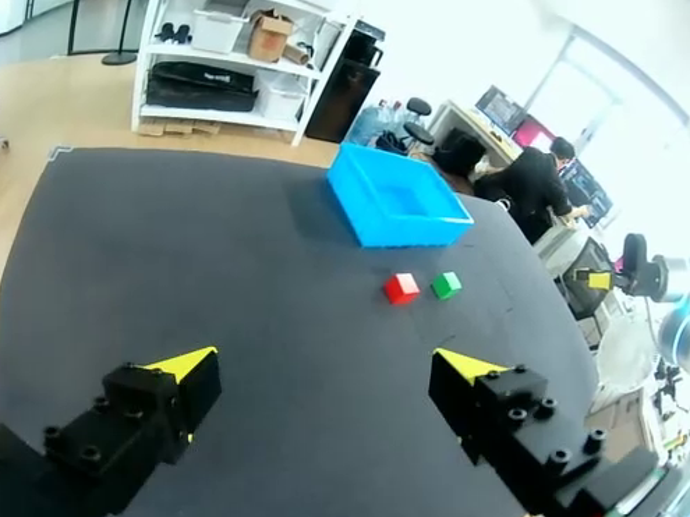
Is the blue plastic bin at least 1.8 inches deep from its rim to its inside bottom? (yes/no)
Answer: Yes.
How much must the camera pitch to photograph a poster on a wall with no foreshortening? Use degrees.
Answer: 42 degrees.
